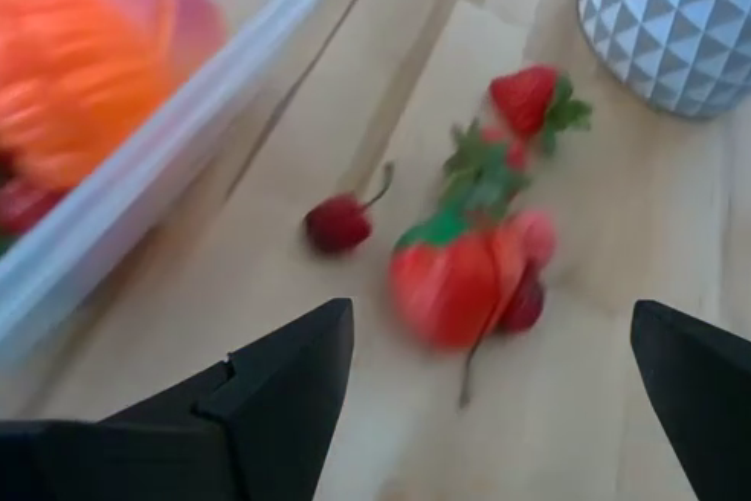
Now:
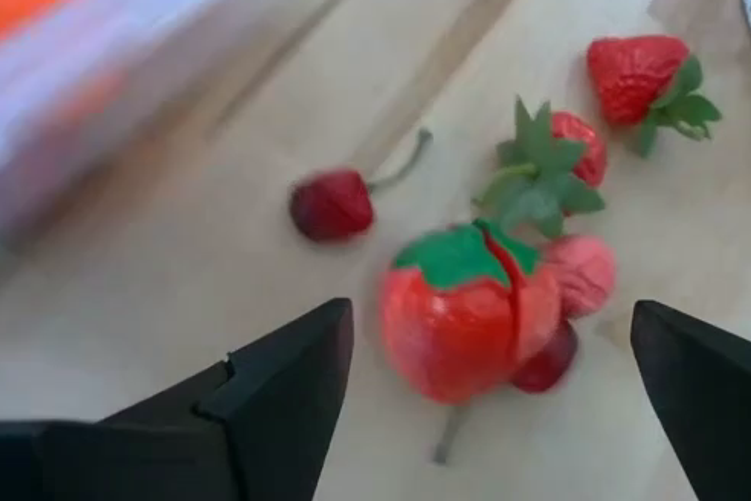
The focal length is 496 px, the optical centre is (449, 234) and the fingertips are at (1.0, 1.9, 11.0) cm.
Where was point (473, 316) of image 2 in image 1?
[467, 270]
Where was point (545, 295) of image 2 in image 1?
[513, 251]
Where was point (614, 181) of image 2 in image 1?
[533, 172]
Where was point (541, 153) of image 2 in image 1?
[479, 156]
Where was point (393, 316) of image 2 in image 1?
[406, 287]
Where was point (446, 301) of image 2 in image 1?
[445, 261]
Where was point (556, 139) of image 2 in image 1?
[487, 143]
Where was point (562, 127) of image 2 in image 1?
[488, 137]
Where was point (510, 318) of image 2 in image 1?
[492, 270]
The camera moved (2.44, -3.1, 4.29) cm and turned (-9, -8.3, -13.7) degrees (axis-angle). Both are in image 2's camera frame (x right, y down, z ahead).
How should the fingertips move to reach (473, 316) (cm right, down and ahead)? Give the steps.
Same point in image 1: (467, 270)
Lens distortion: small
Corrected for the turn = (467, 270) rotated by (9, 8.3, 13.7) degrees = (539, 204)
Parallax in y = 204 - 316 = -112 px
Pixels from centre = 204 - 234 = -30 px
Depth = (focal length * move down - pixels from centre * move ahead) / parallax = (496 * (-3.1) - (-30) * 4.29) / (-112) = (-1537.6 - (-128.7)) / (-112) = -1408.9 / (-112) = 12.6 cm
Right of the camera = (x - centre x) * depth / focal length = (473 - 449) * 12.6 / 496 = 0.6 cm
Down from the camera = (y - centre y) * depth / focal length = (316 - 234) * 12.6 / 496 = 2.1 cm
From the fingertips = (right, down, depth) - fingertips = (0.6, 2.1, 12.6) - (1.0, 1.9, 11.0) = (-0.4, 0.2, 1.6) cm
Between the fingers? maybe
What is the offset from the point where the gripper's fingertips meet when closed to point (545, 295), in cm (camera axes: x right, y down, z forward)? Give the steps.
Same point in image 1: (513, 251)
Lens distortion: small
Corrected for the turn = (513, 251) rotated by (9, 8.3, 13.7) degrees = (591, 197)
Parallax in y = 197 - 295 = -98 px
Pixels from centre = 197 - 234 = -37 px
Depth = (focal length * move down - pixels from centre * move ahead) / parallax = (496 * (-3.1) - (-37) * 4.29) / (-98) = (-1537.6 - (-158.73)) / (-98) = -1378.87 / (-98) = 14.1 cm
Right of the camera = (x - centre x) * depth / focal length = (545 - 449) * 14.1 / 496 = 2.7 cm
Down from the camera = (y - centre y) * depth / focal length = (295 - 234) * 14.1 / 496 = 1.7 cm
From the fingertips = (right, down, depth) - fingertips = (2.7, 1.7, 14.1) - (1.0, 1.9, 11.0) = (1.7, -0.2, 3.1) cm
Between the fingers? no
